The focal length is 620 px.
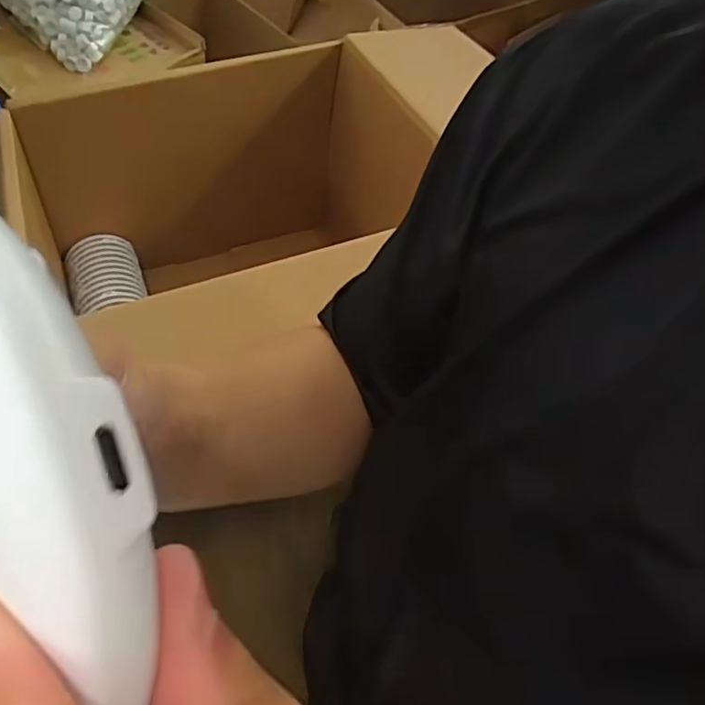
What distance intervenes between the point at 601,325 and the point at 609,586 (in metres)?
0.083

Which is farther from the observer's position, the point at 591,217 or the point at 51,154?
the point at 51,154

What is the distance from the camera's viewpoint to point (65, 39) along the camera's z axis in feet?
2.750

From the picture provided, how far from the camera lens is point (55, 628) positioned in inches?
2.98

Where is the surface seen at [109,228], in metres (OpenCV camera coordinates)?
(-0.387, -0.199, 0.920)

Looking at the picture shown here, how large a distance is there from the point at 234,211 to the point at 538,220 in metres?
0.839

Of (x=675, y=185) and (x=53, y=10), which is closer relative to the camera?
(x=675, y=185)

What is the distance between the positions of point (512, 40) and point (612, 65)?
114.5cm

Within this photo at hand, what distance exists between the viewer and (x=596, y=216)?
225 mm

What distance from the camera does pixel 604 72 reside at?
0.235 meters

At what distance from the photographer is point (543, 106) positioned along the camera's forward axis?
249 mm

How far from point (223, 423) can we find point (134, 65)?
0.833 metres

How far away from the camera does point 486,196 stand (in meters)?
0.260

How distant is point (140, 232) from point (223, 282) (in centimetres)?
47.3

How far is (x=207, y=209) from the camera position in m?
0.984

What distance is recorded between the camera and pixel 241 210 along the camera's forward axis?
101.6 centimetres

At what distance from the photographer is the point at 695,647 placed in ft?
0.658

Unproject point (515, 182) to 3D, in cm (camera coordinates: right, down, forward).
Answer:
(6.1, -6.7, 25.0)

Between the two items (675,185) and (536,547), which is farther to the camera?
(536,547)

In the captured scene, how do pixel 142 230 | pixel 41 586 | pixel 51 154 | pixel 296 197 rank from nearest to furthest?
pixel 41 586, pixel 51 154, pixel 142 230, pixel 296 197

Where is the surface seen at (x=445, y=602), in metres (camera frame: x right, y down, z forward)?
(0.037, 0.107, 0.292)

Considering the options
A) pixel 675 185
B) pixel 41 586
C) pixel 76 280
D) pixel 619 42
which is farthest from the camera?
pixel 76 280

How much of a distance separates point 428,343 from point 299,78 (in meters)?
0.681
